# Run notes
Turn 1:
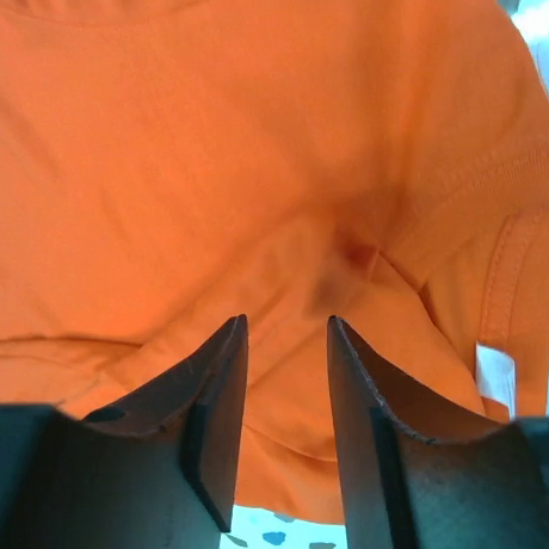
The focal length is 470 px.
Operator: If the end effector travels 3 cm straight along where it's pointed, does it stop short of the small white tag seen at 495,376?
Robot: no
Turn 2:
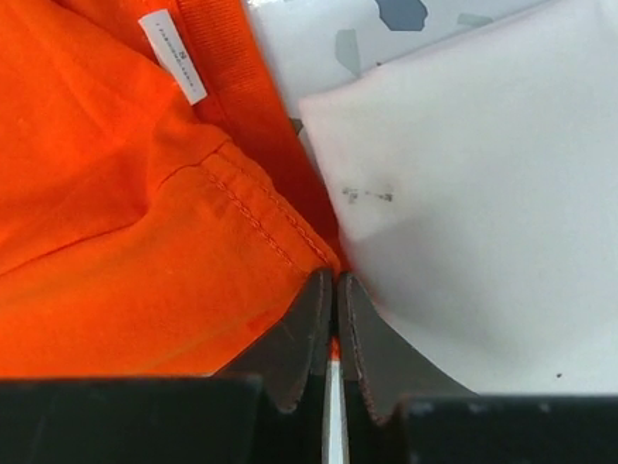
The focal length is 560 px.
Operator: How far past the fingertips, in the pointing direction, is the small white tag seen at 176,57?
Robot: 6.0 cm
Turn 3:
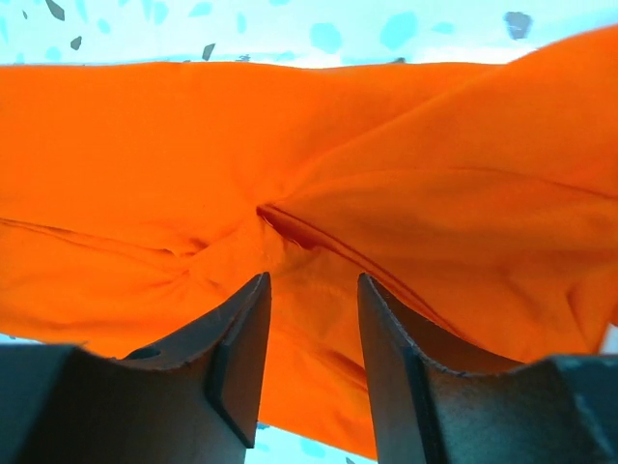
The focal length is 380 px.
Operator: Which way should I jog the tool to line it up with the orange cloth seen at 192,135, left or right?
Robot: left
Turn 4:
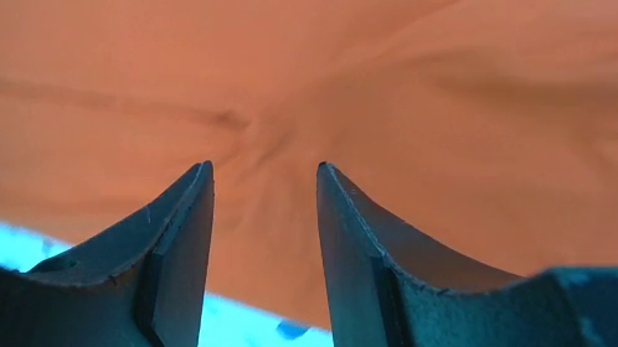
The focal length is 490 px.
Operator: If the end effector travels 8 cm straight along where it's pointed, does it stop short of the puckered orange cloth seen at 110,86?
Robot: yes
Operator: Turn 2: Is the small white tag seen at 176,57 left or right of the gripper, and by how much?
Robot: left 4.7 cm
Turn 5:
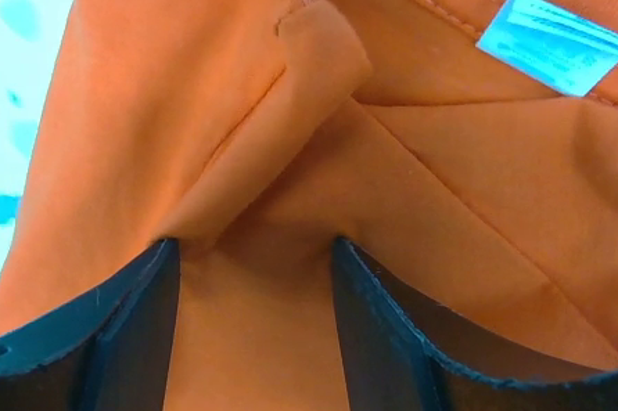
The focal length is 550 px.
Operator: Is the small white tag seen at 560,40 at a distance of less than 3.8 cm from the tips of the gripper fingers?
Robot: no
